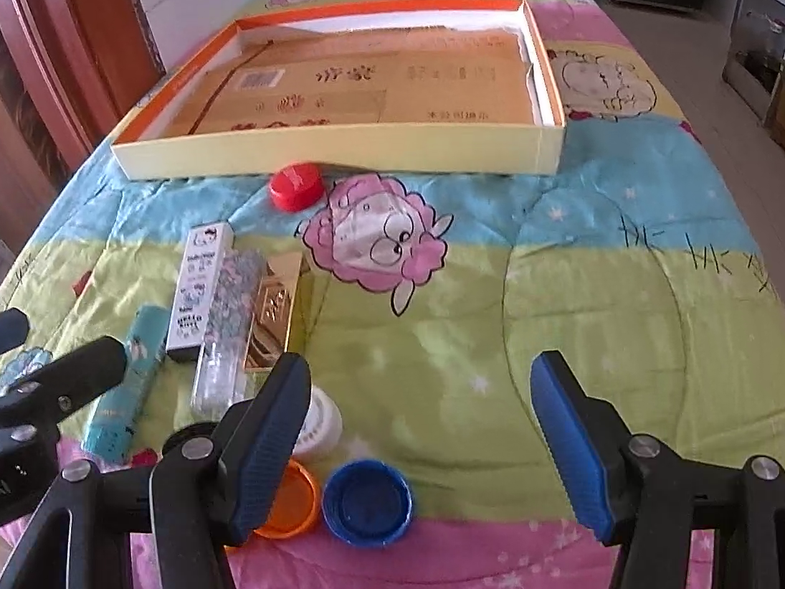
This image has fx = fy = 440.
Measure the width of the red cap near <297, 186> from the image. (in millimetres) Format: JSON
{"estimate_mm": 30}

